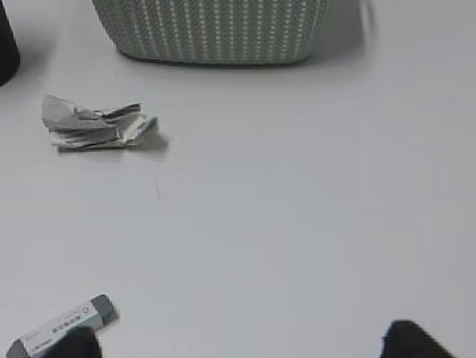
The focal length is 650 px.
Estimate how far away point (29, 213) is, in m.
0.430
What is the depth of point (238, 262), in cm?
40.7
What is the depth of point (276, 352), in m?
0.370
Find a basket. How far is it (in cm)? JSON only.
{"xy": [210, 7], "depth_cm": 47.1}
